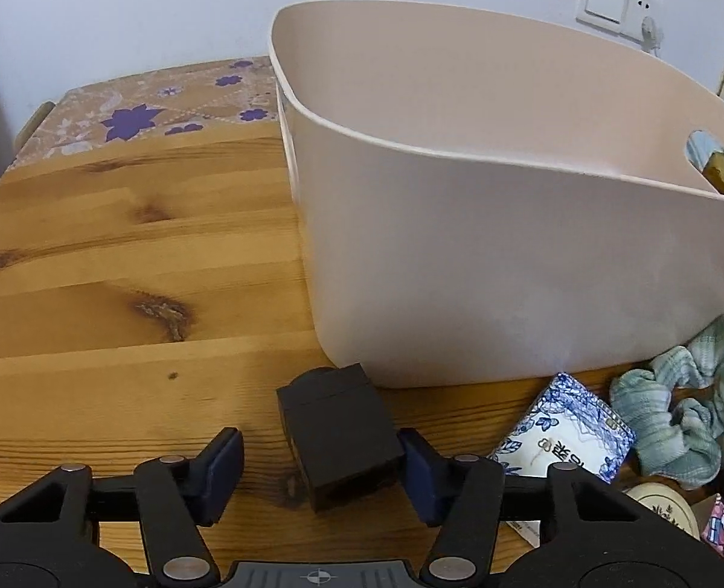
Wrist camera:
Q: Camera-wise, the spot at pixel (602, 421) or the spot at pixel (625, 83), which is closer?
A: The spot at pixel (602, 421).
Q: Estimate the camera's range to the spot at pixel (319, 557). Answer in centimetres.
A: 14.0cm.
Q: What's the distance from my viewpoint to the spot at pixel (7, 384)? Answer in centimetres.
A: 17.1cm.
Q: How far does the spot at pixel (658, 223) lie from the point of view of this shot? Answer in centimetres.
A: 11.0cm.
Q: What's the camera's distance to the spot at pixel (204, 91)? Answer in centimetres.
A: 40.5cm.
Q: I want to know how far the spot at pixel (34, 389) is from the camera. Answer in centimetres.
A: 17.1cm.
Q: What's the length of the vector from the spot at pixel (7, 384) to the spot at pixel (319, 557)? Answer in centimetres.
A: 17.3cm.
